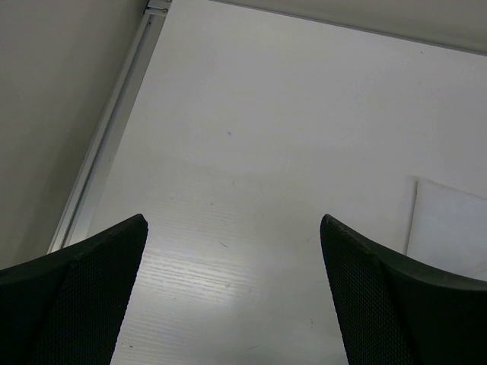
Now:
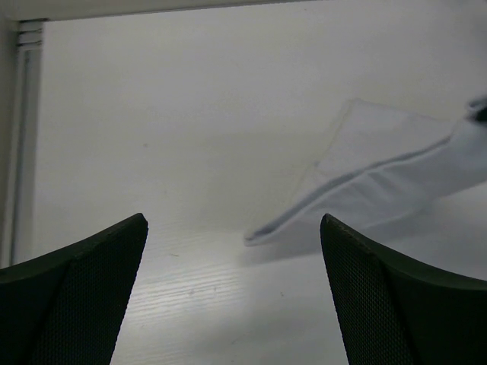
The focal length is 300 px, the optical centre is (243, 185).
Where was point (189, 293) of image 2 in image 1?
[225, 285]
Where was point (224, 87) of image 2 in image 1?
[318, 102]
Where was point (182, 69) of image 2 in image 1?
[283, 73]
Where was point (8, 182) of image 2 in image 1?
[100, 125]
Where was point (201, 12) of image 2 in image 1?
[317, 25]
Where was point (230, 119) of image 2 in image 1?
[315, 135]
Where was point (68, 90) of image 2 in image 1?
[176, 60]
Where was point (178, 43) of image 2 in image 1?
[287, 48]
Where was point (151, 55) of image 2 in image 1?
[259, 52]
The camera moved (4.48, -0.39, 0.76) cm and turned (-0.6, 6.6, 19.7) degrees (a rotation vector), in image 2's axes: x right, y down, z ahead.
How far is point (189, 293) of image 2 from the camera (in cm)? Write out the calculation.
Same point in image 1: (225, 285)
Lens distortion: small
Corrected for the turn = (225, 285) rotated by (0.6, -6.6, -19.7) degrees = (225, 288)
Shift in x = 225 - 189 = 36 px
Pixels from centre = 225 - 243 = -18 px
Depth = (focal length * move right - pixels from centre * move ahead) / shift = (300 * 4.48 - (-18) * 0.76) / 36 = (1344 - (-13.68)) / 36 = 1357.68 / 36 = 37.7 cm
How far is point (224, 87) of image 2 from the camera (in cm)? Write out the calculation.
Same point in image 1: (318, 102)
Lens distortion: small
Corrected for the turn = (318, 102) rotated by (0.6, -6.6, -19.7) degrees = (251, 86)
Shift in x = 251 - 224 = 27 px
Pixels from centre = 251 - 243 = 8 px
Depth = (focal length * move right - pixels from centre * move ahead) / shift = (300 * 4.48 - 8 * 0.76) / 27 = (1344 - 6.08) / 27 = 1337.92 / 27 = 49.6 cm
